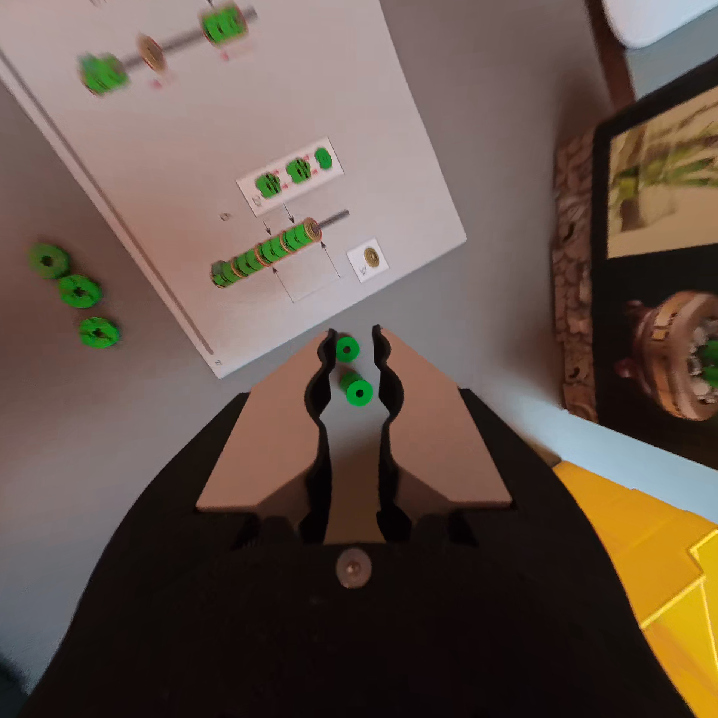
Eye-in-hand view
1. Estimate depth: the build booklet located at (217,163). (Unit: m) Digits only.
0.154
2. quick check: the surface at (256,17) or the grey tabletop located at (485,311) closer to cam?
surface at (256,17)
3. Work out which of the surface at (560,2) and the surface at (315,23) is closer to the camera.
surface at (315,23)
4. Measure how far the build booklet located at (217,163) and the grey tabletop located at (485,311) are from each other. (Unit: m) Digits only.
0.181
